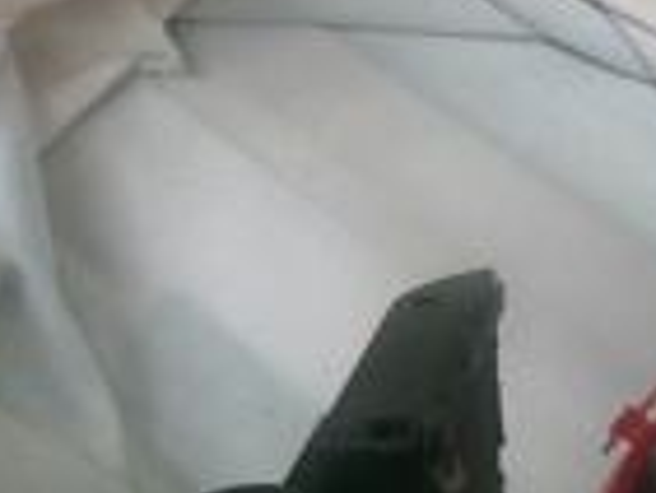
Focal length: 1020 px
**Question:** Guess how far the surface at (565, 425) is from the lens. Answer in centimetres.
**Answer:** 19 cm

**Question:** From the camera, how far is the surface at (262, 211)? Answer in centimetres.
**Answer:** 22 cm

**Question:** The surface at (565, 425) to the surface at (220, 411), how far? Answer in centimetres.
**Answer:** 7 cm

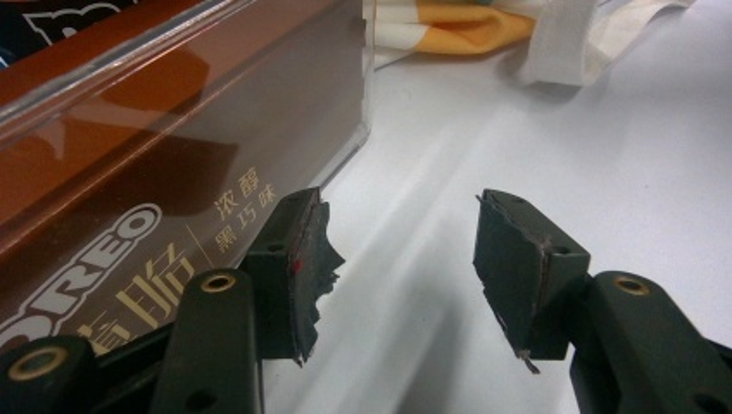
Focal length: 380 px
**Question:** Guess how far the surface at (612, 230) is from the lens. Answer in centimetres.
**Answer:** 14 cm

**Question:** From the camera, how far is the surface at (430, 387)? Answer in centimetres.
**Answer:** 10 cm

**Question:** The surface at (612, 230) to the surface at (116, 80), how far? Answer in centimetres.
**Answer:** 15 cm

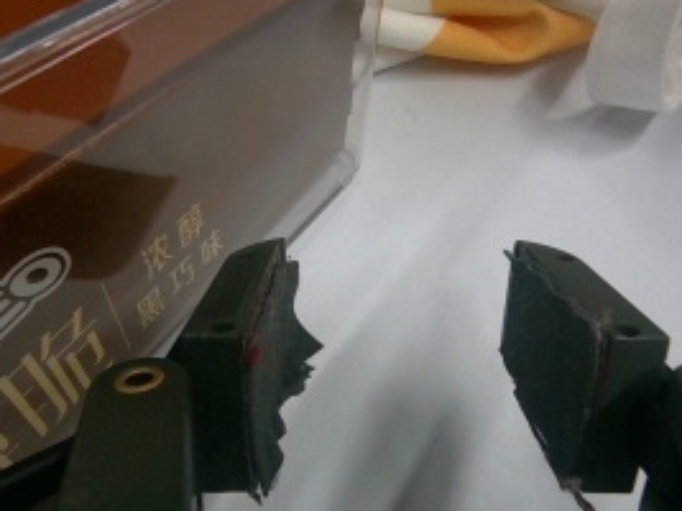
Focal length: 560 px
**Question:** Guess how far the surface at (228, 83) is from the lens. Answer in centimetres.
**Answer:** 10 cm

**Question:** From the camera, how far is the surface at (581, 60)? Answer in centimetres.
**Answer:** 21 cm

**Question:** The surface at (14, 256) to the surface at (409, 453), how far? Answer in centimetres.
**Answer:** 8 cm

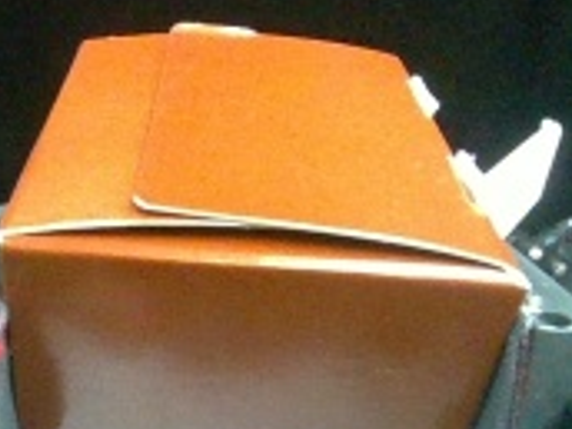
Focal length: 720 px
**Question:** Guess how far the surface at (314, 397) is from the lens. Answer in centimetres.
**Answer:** 8 cm

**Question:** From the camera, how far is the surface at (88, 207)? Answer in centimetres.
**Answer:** 8 cm

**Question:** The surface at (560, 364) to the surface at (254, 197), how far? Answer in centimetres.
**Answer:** 4 cm

